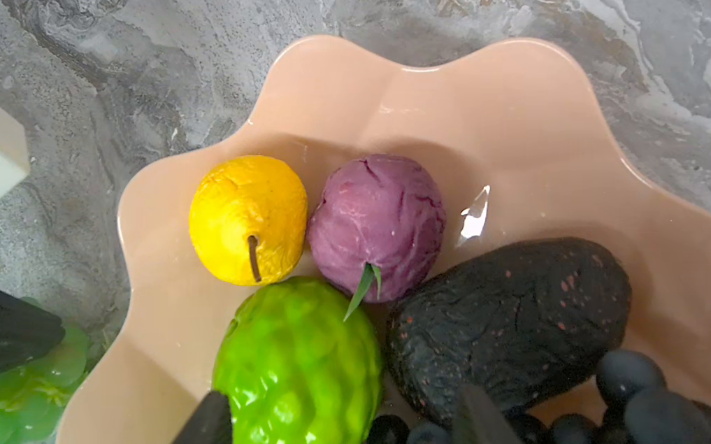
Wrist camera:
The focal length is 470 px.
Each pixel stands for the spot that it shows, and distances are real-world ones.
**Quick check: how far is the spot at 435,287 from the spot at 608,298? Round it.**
Roughly 2 inches

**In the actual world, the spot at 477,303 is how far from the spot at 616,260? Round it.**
Roughly 2 inches

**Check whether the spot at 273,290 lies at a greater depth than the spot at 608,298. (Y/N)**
Y

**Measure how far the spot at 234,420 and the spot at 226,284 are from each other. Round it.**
Roughly 3 inches

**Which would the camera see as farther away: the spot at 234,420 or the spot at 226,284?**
The spot at 226,284

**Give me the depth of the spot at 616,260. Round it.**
Roughly 7 inches

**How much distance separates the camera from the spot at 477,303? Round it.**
Roughly 7 inches

